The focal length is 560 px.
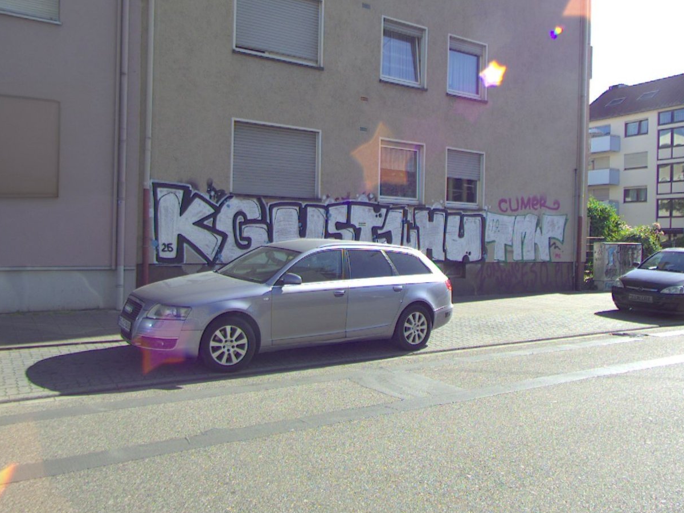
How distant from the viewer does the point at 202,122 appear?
1061cm

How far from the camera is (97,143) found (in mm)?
9471

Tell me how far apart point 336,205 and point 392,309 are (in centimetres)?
504

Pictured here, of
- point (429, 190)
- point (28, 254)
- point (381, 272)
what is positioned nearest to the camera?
point (381, 272)

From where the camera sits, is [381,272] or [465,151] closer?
[381,272]

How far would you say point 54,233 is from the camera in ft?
30.2

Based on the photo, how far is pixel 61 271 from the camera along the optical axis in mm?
9319

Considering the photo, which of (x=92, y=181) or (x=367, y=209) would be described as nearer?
(x=92, y=181)

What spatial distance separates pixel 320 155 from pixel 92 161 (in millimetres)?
4784

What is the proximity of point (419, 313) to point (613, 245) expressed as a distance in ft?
40.7

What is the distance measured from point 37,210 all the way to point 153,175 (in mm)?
2072

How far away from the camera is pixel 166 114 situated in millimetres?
10188

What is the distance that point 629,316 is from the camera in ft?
38.9

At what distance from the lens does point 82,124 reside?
367 inches

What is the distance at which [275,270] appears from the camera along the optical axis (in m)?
6.80

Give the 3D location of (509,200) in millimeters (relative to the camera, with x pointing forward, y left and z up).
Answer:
(15688, -4543, 1491)

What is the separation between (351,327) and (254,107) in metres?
5.75

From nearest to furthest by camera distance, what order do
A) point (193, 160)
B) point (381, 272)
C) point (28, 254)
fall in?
point (381, 272), point (28, 254), point (193, 160)

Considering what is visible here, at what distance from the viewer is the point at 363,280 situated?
7547 mm

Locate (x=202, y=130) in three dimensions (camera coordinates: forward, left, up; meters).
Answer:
(10.62, 2.72, 2.35)

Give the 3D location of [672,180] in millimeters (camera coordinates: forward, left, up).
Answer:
(47163, -26549, 5934)

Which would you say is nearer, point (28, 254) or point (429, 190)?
point (28, 254)

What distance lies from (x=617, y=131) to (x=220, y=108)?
48.5 metres
